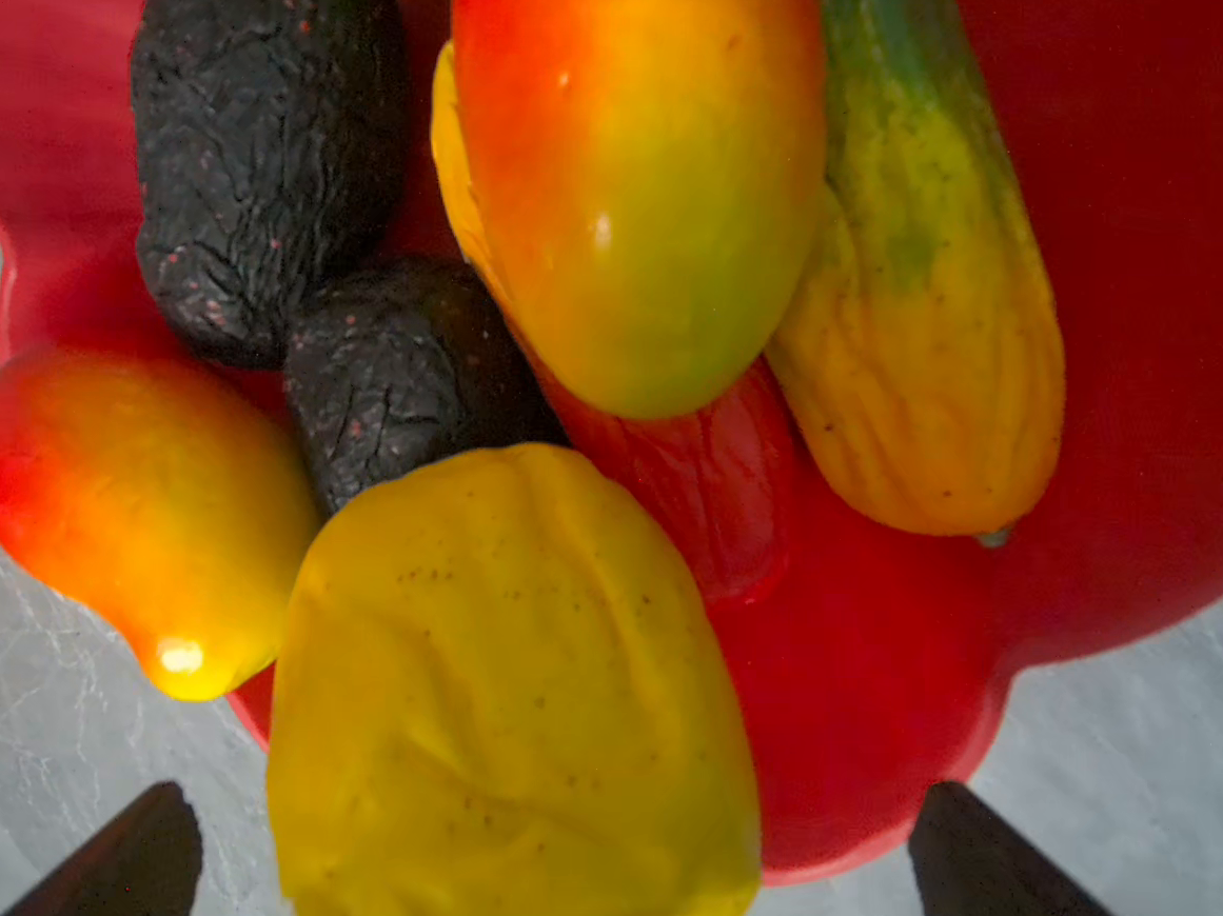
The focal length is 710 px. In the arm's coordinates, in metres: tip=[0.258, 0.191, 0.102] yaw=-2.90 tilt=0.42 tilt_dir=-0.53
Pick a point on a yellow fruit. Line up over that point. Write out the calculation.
Yellow fruit: at (514, 778)
Spot straight below the gripper: (555, 819)
Gap right in the image ≈ 0.000 m
Gap up in the image ≈ 0.016 m
Image right, in the arm's axes = (cos(yaw), sin(yaw)) = (cos(-2.90), sin(-2.90)) = (-0.971, -0.239)
Image up, in the arm's axes = (-sin(yaw), cos(yaw)) = (0.239, -0.971)
Move = gap right × image right + gap up × image up = 0.000 × (-0.971, -0.239) + 0.016 × (0.239, -0.971) = (0.004, -0.016) m
Goal = tip + move = (0.258, 0.191) + (0.004, -0.016) = (0.262, 0.175) m
Length of the move = √(0.004² + (-0.016)²) = 0.016 m
Already lined up (within 0.02 m)? 0.016 < 0.02, so yes
